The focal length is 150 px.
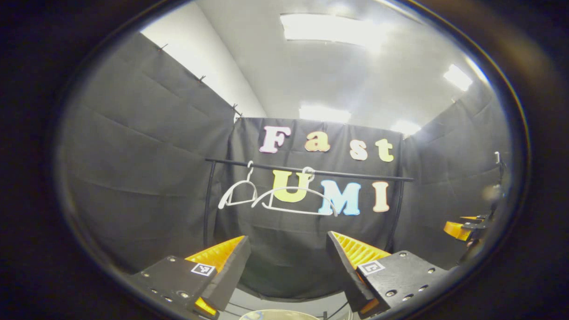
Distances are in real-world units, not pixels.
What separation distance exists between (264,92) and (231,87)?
1087 millimetres

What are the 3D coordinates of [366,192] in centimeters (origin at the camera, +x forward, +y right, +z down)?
(111.7, 71.4, 32.0)

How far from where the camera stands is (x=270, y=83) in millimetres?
2491

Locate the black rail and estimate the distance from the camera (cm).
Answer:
[311, 170], 59.2 cm

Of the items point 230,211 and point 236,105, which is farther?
point 236,105

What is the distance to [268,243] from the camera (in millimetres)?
1071

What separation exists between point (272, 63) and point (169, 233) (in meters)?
2.787

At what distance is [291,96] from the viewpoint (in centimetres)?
285.6

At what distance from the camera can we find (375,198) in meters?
1.079

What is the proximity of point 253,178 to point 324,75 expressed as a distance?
7.192 ft

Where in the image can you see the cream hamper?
(283, 316)

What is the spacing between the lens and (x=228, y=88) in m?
1.715

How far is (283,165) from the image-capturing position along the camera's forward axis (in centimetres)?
139.6

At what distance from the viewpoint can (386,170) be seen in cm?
104.3

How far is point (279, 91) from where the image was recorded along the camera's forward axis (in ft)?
8.943

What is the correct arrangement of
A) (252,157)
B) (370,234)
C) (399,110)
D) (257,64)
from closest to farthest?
(370,234) < (252,157) < (257,64) < (399,110)

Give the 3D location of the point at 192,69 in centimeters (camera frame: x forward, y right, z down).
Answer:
(99.8, -91.7, -103.6)

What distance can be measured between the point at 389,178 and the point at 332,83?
2395 mm

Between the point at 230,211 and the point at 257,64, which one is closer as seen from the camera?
the point at 230,211
